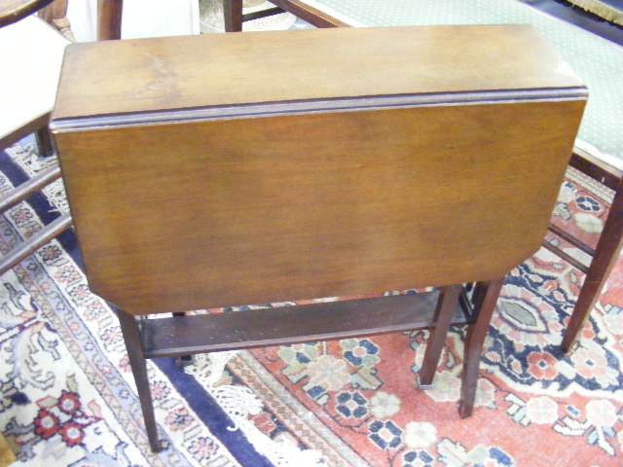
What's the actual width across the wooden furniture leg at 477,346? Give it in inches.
1.1 in.
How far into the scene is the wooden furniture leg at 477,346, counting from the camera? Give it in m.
1.662 m.
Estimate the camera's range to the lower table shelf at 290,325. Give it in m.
1.595 m.
